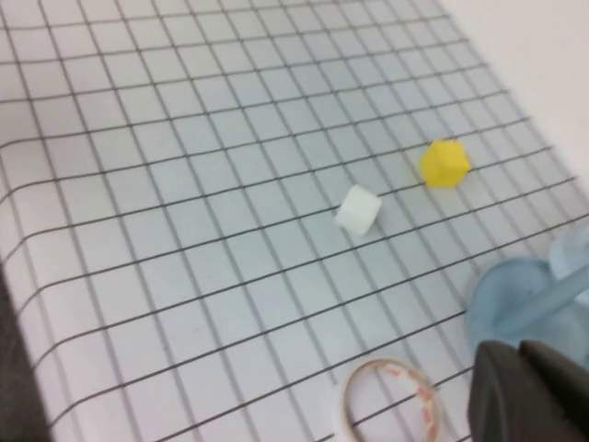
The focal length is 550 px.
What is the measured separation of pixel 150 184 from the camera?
0.52m

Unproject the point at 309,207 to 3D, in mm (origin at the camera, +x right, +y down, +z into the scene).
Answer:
(22, -20, 558)

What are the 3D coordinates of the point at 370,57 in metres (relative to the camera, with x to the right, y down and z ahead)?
(0.104, -0.214, 0.701)

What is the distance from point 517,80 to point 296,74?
0.30 m

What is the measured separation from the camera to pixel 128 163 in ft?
1.73

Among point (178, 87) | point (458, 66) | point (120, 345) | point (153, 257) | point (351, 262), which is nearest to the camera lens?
point (120, 345)

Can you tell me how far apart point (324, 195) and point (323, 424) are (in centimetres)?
22.6

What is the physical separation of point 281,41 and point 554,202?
375 millimetres

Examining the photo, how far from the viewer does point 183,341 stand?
45.5 cm

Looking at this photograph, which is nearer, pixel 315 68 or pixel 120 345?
pixel 120 345

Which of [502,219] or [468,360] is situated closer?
[468,360]

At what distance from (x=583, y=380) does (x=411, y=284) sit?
0.46 m

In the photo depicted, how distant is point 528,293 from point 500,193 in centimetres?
12.5

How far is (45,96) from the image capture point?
1.767ft

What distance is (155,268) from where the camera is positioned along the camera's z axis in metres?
0.48

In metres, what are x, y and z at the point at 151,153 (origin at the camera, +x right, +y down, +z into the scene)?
(-0.131, -0.072, 0.538)

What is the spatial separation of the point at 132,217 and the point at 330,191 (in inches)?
7.94

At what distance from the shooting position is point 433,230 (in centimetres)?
58.8

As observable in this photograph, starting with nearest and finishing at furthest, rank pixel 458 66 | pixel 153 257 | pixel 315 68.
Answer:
pixel 153 257, pixel 315 68, pixel 458 66

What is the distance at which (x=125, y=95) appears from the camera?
1.856ft

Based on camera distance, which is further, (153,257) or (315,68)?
(315,68)

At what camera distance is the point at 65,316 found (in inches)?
17.33

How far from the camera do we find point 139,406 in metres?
0.42
